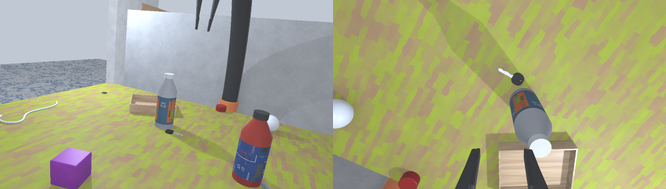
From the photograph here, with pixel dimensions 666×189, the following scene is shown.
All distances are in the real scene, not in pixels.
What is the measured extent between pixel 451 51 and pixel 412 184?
315 mm

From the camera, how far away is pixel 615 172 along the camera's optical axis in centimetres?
51.7

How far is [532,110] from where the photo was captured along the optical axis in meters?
0.330

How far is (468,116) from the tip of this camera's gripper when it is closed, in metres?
0.331

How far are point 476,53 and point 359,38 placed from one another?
0.718 feet

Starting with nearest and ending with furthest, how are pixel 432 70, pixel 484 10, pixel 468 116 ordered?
pixel 484 10 → pixel 432 70 → pixel 468 116

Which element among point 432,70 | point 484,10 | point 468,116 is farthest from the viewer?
point 468,116

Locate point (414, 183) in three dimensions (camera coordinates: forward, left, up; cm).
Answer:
(48.0, 19.2, -20.1)

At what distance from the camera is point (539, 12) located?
38.6cm

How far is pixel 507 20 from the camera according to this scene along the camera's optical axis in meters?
0.389

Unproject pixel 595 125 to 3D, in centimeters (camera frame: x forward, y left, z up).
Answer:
(47.0, -21.4, -6.9)

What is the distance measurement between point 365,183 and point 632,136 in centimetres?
72.4

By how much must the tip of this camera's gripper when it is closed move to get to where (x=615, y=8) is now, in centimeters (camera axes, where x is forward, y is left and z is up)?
(25.9, -21.2, 19.2)

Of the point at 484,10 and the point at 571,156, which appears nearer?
the point at 484,10

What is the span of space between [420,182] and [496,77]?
1.043ft

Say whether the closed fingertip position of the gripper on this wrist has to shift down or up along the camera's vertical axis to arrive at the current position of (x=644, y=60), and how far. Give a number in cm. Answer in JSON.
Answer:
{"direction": "up", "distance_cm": 10.3}

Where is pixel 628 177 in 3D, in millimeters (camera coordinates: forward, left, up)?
(523, -319, -205)

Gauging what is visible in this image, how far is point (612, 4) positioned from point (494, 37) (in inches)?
8.78

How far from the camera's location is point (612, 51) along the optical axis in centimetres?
41.4

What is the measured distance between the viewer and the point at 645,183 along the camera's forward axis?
1.741 ft

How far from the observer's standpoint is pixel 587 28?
398 millimetres

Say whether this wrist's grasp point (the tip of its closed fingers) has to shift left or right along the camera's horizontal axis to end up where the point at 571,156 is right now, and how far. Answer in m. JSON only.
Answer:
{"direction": "right", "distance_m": 0.162}

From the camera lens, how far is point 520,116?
0.330 meters

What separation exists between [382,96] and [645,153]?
1.980 ft

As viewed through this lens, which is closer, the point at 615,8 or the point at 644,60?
the point at 615,8

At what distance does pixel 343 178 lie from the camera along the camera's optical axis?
1.945ft
